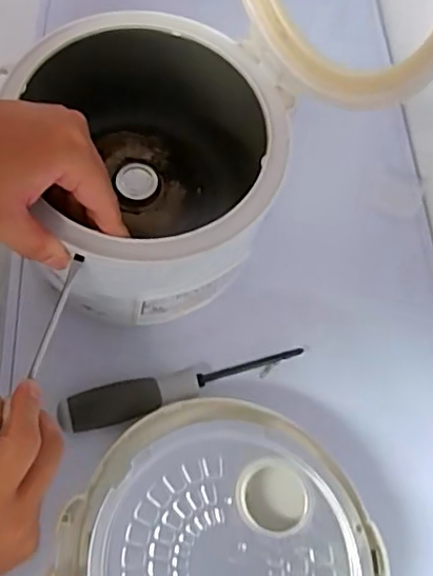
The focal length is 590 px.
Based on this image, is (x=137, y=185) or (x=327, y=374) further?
(x=327, y=374)

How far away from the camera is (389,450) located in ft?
1.798

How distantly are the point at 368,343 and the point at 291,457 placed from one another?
159 millimetres

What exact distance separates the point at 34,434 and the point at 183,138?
0.972 feet

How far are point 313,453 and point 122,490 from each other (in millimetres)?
137

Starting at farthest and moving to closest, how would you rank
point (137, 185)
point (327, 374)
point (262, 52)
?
point (327, 374), point (137, 185), point (262, 52)

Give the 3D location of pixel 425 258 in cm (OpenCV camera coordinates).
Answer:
(19.5, -3.4, 60.7)

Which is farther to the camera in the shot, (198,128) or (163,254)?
(198,128)

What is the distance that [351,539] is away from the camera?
44.9 centimetres

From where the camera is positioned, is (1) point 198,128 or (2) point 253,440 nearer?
(2) point 253,440

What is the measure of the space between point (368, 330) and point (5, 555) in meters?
0.357

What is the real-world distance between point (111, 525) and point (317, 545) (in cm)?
14.2

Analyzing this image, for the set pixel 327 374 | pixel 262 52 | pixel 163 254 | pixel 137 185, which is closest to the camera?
pixel 163 254

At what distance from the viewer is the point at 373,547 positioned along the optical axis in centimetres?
45.9

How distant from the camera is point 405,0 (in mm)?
678

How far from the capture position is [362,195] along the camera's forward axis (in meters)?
0.603

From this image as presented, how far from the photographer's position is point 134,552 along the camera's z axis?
1.412ft

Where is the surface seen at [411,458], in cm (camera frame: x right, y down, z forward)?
(15.6, 13.5, 54.9)

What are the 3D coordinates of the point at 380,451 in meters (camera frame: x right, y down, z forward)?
(0.132, 0.130, 0.546)

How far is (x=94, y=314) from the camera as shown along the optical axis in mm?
482

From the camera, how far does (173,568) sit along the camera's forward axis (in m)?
0.434

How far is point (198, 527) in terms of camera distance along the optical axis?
17.31 inches

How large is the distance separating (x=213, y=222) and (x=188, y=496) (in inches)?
7.72
